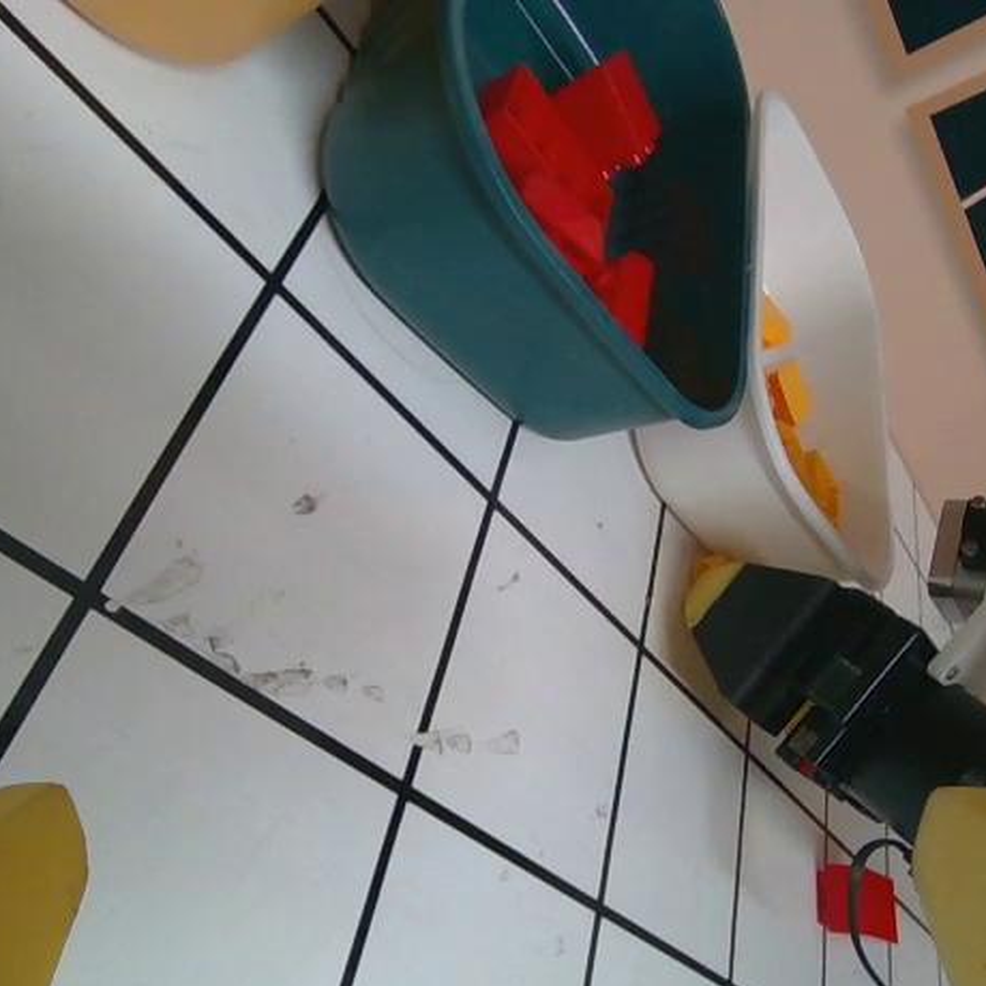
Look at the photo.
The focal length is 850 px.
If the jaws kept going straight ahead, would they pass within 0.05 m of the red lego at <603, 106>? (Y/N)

N

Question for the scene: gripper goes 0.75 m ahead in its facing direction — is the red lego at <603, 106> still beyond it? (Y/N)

N

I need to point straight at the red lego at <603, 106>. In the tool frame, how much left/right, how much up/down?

right: 0.045 m; up: 0.070 m

